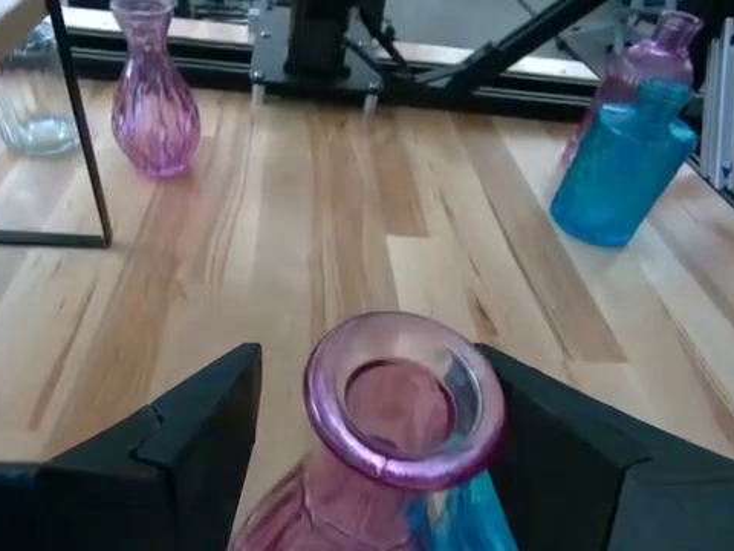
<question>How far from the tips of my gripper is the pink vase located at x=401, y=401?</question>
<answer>It's 2.0 centimeters.</answer>
